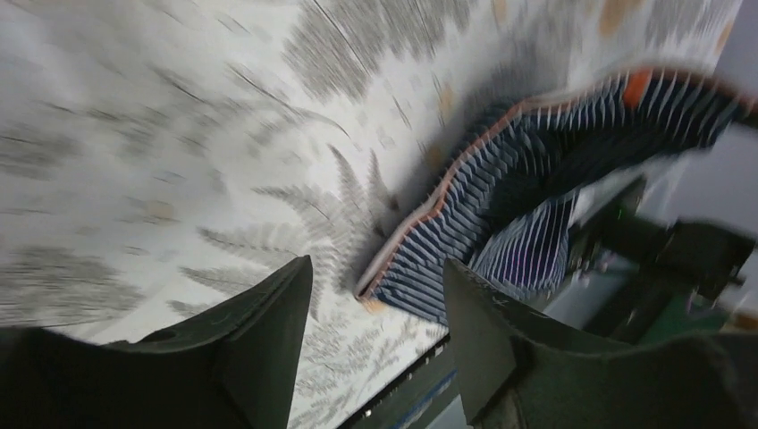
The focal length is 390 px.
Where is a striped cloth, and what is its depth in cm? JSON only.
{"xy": [545, 147], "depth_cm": 29.7}
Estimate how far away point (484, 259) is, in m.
0.326
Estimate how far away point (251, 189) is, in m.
0.174
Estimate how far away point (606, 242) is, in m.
0.508
